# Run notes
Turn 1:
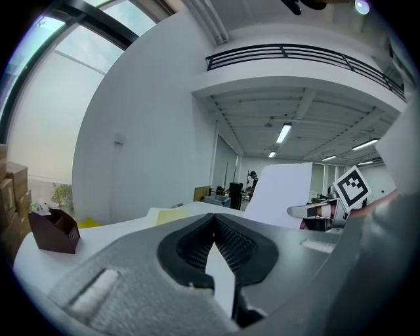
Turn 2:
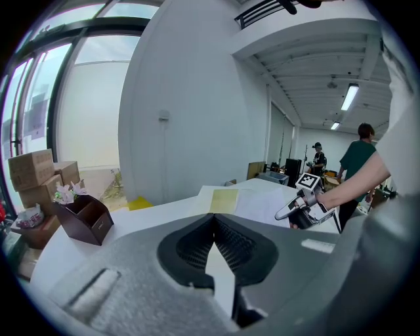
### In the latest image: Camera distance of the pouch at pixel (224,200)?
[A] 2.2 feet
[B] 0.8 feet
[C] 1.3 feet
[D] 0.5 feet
[C] 1.3 feet

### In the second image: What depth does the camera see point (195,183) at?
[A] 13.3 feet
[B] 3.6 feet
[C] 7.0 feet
[B] 3.6 feet

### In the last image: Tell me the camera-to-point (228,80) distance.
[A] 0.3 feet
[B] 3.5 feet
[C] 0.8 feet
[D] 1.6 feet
[B] 3.5 feet

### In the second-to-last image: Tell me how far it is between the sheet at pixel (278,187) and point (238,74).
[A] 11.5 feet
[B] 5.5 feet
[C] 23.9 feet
[B] 5.5 feet

